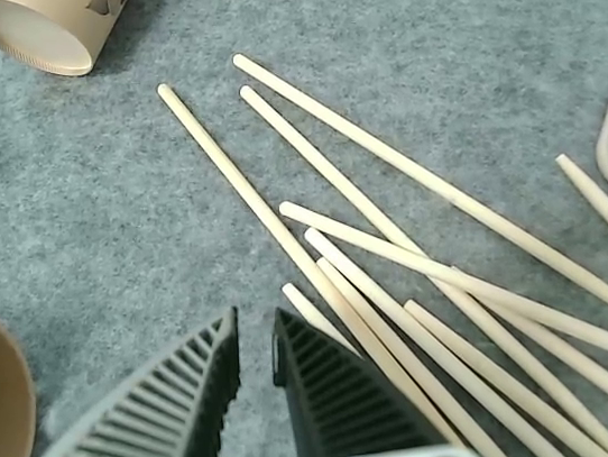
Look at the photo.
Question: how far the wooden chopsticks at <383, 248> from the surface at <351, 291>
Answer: roughly 1.9 cm

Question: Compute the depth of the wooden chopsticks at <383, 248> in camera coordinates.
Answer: roughly 18.2 cm

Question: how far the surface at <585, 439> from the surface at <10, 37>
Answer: roughly 28.1 cm

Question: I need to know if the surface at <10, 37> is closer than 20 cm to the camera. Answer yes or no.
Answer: no

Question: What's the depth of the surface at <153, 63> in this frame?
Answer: roughly 23.2 cm

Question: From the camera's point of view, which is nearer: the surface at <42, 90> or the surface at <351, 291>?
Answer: the surface at <351, 291>

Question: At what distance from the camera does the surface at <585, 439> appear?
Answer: roughly 15.0 cm

